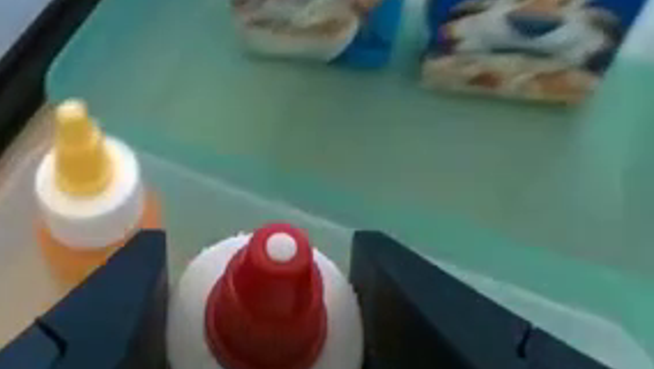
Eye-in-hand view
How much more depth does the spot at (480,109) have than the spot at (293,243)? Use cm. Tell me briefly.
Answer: Around 26.1 cm, I think.
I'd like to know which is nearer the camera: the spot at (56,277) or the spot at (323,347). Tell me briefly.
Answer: The spot at (323,347), by the look of it.
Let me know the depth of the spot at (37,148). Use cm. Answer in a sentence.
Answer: It's about 29.9 cm away.
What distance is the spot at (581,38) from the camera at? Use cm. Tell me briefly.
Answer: Estimated at 31.3 cm.
